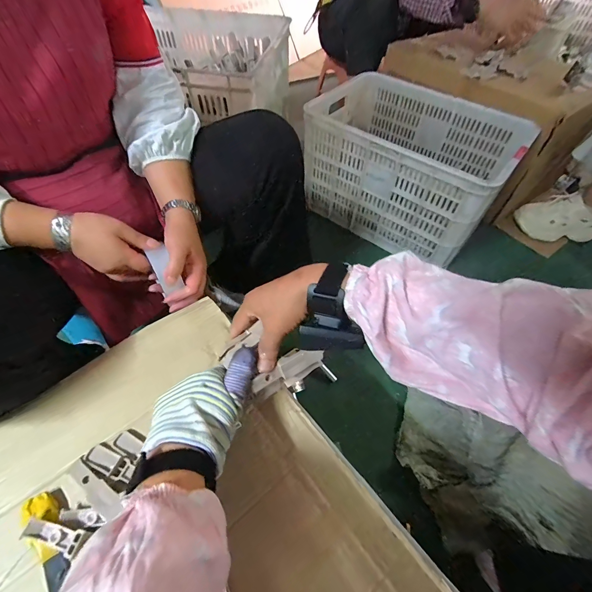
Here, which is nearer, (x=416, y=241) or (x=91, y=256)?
(x=91, y=256)

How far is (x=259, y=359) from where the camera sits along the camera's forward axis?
34.3 centimetres

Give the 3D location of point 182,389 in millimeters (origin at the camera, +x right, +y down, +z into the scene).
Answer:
(-118, 97, 323)

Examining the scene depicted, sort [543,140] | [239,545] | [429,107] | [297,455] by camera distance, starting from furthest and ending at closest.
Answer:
[429,107] → [543,140] → [297,455] → [239,545]

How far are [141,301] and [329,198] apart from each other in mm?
625

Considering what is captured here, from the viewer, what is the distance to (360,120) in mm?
1047

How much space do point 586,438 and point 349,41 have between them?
57.72 inches

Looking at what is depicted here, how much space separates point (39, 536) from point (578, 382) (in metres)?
0.467

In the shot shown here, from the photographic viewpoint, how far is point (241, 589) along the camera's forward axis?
0.948 ft

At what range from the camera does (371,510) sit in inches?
12.93

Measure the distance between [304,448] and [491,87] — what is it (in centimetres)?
107.0

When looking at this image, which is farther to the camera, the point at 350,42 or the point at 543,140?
the point at 350,42

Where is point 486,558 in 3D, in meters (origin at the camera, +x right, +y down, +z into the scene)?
(0.306, 0.423, 0.498)

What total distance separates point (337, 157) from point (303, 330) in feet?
2.205

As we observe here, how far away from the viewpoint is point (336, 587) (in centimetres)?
29.6

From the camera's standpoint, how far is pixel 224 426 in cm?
30.3

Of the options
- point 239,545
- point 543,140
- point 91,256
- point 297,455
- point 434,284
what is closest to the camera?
point 434,284

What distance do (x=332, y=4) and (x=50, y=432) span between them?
1518mm

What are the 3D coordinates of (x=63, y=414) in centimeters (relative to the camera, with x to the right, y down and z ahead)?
(-28.9, 14.7, 38.4)

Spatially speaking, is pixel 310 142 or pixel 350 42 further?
pixel 350 42

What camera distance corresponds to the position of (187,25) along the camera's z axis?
0.982 meters

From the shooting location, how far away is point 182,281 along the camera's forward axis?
0.474m

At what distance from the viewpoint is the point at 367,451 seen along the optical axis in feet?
2.096
